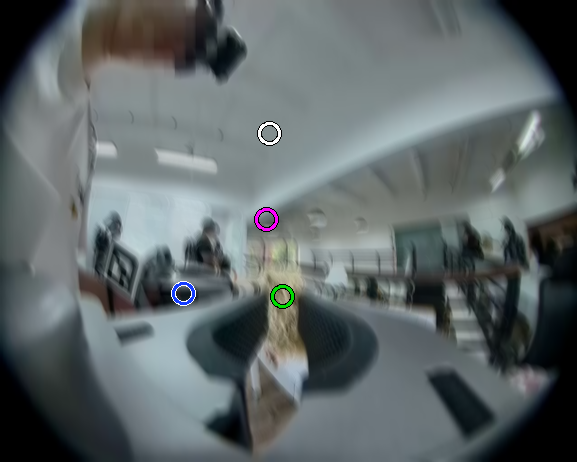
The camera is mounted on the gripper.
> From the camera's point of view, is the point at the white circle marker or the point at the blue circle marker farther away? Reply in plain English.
The point at the white circle marker is further.
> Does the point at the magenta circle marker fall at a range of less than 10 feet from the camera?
no
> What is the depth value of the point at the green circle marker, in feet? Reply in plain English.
Around 0.3 feet.
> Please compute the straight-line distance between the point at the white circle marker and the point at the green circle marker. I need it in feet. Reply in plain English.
Estimated: 10.8 feet.
